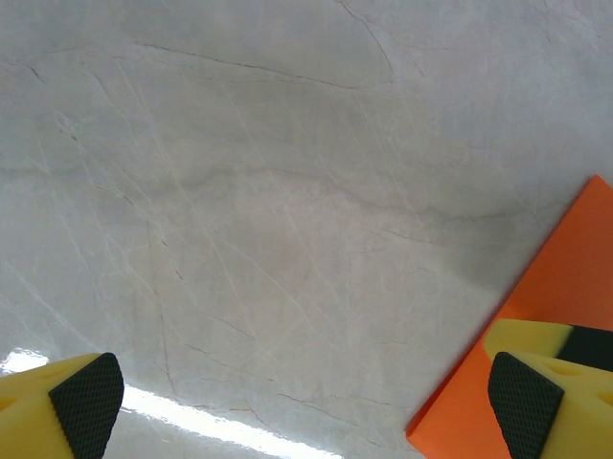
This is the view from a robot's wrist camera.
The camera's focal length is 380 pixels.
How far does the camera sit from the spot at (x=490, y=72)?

The spot at (x=490, y=72) sits about 0.199 m away.

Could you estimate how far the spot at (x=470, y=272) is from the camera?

Somewhere near 0.209 m.

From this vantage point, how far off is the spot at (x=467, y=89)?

It's roughly 0.197 m from the lens.

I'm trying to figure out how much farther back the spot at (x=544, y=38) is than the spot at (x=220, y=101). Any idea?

Estimated 0.040 m.

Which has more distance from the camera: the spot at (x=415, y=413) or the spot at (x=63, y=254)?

the spot at (x=415, y=413)

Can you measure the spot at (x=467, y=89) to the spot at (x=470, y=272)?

Best guess: 0.099 m.

